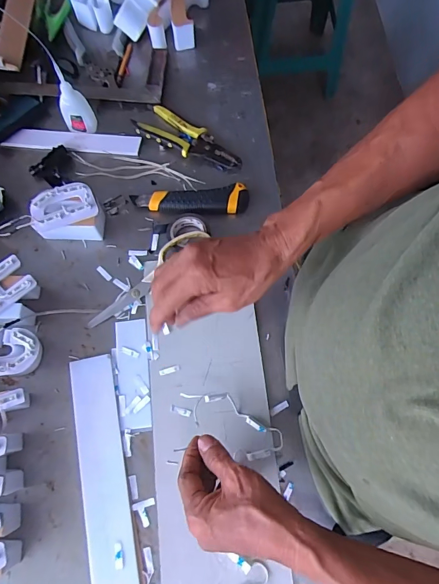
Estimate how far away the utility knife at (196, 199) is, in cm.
54.4
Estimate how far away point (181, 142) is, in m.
0.56
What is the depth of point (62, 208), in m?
0.50
